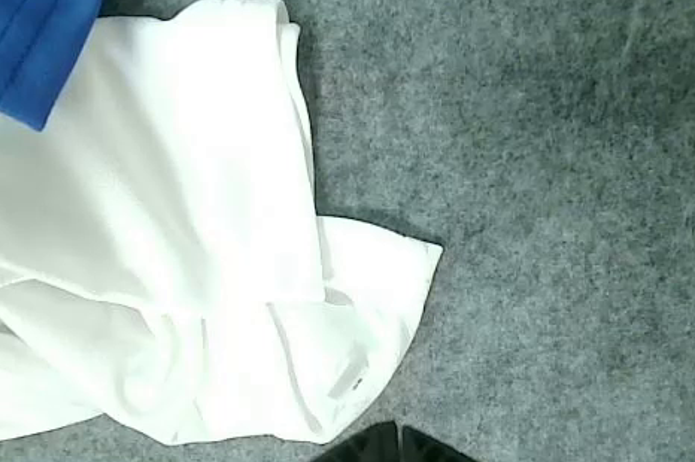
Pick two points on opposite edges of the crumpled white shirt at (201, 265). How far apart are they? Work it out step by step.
Real span: about 13.8 cm
Edge pixels: (200, 0), (203, 442)
Span in the image = sqrt((203 - 200)^2 + (442 - 0)^2) = 442 px
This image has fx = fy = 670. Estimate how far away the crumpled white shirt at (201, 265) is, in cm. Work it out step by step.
Depth = focal length * real span / span in the image = 670 * 13.8 / 442 = 20.9 cm
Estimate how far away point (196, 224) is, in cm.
20.5
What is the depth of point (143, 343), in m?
0.201
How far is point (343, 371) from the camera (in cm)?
21.2
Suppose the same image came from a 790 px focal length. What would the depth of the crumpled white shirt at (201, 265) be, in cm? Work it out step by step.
Depth = focal length * real span / span in the image = 790 * 13.8 / 442 = 24.7 cm
